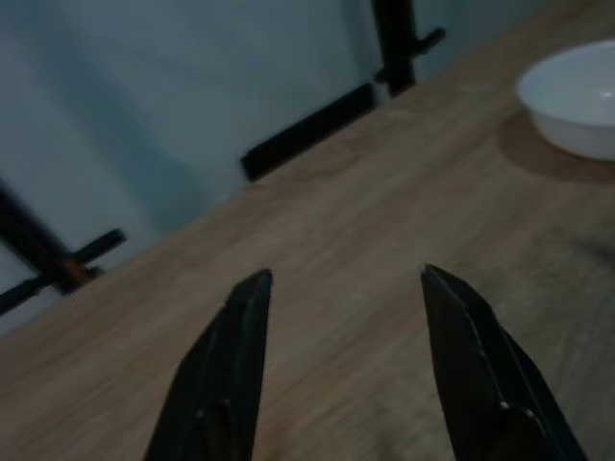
Measured in 3D, the distance from pixel <551, 253> to pixel <79, 253> is 72.2 centimetres.
Measured in 3D, the distance from pixel <35, 335> to pixel <515, 437> is 38.8 centimetres.
Measured in 3D, the distance from pixel <198, 360> to pixel <23, 384> is 30.9 centimetres.
